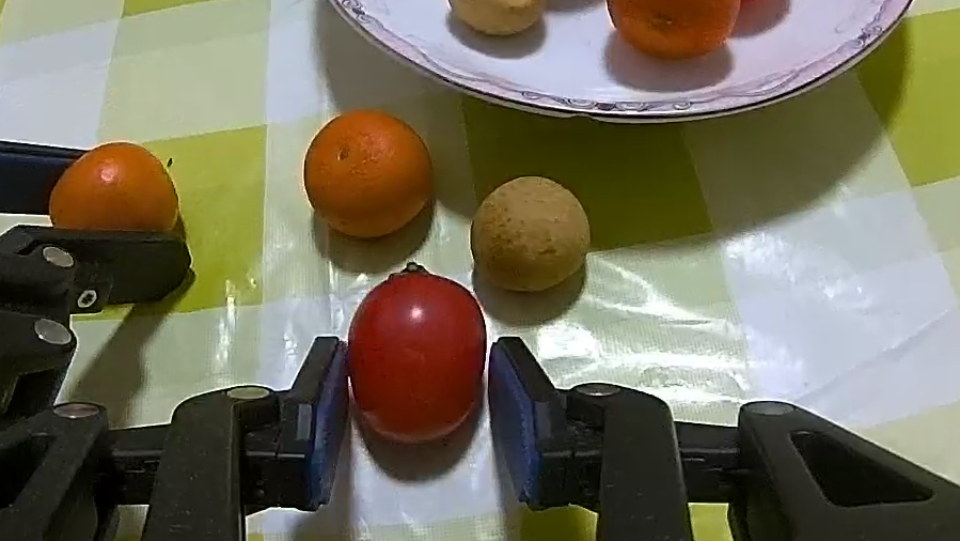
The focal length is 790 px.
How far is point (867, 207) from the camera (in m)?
0.174
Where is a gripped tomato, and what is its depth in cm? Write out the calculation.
Location: (419, 359)
Edges: (413, 269), (421, 442)
Apparent size = √((421 − 413)² + (442 − 269)²) = 173 px
Actual size ≈ 3.2 cm
Depth = focal length × actual size / apparent size = 790 × 3.2 / 173 = 14.6 cm
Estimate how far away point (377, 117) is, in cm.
18.7
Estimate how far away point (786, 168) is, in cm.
18.5
